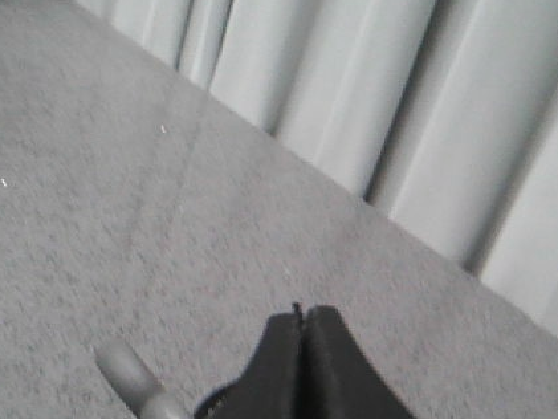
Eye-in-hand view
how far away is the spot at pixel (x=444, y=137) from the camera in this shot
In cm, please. 64.7 centimetres
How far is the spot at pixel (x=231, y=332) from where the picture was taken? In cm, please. 46.6 centimetres
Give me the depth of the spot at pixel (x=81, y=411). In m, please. 0.369 metres
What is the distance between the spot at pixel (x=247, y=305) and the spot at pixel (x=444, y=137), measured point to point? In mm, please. 283 millimetres
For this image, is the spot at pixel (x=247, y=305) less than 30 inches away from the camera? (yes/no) yes
